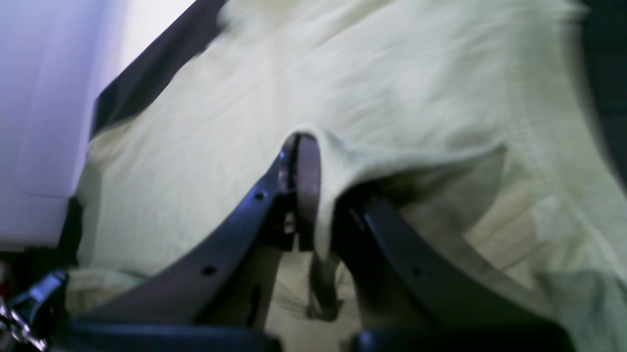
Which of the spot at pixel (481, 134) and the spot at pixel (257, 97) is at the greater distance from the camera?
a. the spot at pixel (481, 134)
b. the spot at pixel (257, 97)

b

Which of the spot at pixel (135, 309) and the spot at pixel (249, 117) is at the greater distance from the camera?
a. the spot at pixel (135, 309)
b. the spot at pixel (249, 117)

b

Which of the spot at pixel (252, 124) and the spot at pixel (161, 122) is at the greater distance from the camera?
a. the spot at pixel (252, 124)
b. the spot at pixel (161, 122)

b

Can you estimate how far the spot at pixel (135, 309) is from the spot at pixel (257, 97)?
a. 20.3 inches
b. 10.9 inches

b

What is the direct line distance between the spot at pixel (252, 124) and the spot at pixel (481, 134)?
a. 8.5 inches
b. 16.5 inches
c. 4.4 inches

a

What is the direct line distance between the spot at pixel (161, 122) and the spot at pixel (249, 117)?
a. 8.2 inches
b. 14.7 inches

a

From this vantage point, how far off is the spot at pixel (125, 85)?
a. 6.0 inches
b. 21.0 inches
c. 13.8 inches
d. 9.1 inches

b

